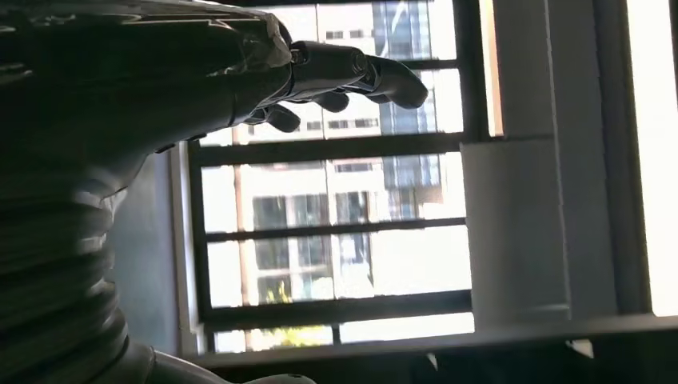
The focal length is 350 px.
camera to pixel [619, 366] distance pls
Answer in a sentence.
From where the picture was taken, pixel [619, 366] is about 31.0 cm away.

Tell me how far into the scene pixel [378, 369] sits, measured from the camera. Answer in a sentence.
In camera coordinates, pixel [378, 369] has a depth of 30.1 cm.

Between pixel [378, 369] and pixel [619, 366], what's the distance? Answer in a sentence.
The Euclidean distance from pixel [378, 369] to pixel [619, 366] measures 22.0 cm.

